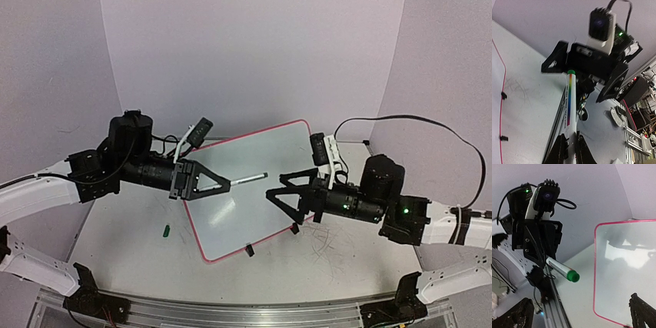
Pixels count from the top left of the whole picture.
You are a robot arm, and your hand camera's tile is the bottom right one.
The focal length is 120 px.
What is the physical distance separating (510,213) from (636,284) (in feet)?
1.177

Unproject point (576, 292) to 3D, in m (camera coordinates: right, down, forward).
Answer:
(0.012, 0.208, 0.505)

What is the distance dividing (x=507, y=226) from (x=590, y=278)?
41.7 centimetres

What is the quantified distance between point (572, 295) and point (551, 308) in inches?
4.40

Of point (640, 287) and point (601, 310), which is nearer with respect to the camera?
point (640, 287)

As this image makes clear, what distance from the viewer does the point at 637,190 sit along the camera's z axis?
646mm

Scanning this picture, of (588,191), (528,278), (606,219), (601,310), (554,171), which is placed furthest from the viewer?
(606,219)

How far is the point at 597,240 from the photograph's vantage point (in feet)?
1.079

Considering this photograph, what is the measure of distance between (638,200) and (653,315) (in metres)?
0.837

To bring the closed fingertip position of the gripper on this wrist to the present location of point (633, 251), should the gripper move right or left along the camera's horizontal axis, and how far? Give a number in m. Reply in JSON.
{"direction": "right", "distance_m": 0.133}

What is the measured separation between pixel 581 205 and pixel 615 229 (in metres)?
0.470

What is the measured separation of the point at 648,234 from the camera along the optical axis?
0.735ft

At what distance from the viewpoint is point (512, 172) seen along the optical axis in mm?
510

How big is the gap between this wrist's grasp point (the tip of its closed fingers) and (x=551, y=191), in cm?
16.0

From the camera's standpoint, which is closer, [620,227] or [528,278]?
[620,227]

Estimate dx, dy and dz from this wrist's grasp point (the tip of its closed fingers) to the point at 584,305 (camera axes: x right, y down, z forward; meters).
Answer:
(0.033, 0.186, 0.330)

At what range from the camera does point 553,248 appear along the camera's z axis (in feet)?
0.579

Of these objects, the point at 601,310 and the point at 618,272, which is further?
the point at 601,310

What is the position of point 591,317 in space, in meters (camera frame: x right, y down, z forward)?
(0.060, 0.258, 0.367)

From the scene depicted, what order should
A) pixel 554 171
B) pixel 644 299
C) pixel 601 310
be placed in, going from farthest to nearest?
1. pixel 554 171
2. pixel 601 310
3. pixel 644 299

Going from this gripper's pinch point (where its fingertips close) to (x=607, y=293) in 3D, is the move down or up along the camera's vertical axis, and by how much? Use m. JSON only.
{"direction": "down", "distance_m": 0.084}

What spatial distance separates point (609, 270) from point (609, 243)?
0.074 m

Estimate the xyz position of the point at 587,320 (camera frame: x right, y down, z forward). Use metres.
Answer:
(0.044, 0.269, 0.363)

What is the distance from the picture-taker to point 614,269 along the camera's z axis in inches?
11.59

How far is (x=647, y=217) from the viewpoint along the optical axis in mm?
705

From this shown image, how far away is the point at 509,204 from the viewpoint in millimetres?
242

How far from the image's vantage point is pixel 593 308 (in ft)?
1.144
